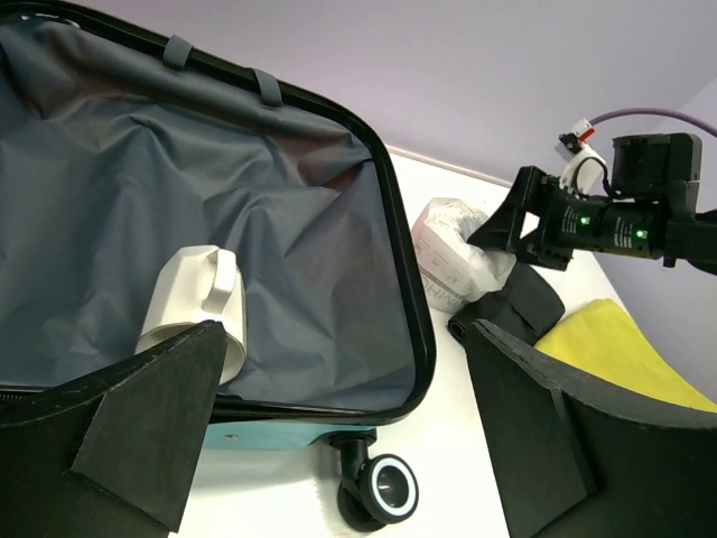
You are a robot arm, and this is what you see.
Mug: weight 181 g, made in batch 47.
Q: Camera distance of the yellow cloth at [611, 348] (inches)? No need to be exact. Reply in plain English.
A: The yellow cloth at [611, 348] appears at a camera distance of 27 inches.
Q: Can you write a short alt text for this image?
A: A robot arm reaches for a plastic bag beside an open suitcase holding a white mug.
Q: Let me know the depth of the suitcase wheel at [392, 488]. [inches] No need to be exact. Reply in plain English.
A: The depth of the suitcase wheel at [392, 488] is 15 inches.
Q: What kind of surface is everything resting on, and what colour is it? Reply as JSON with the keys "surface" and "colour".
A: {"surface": "flat, smooth tabletop-like surface", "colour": "white"}
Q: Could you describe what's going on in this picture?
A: An open suitcase with a dark grey lining lies on a white surface, with a white mug on its side inside it. To the right, a black robotic gripper is at a crumpled, translucent plastic bag, next to folded black and yellow fabric. Two dark gripper fingers frame the bottom of the view.
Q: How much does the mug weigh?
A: 181 g
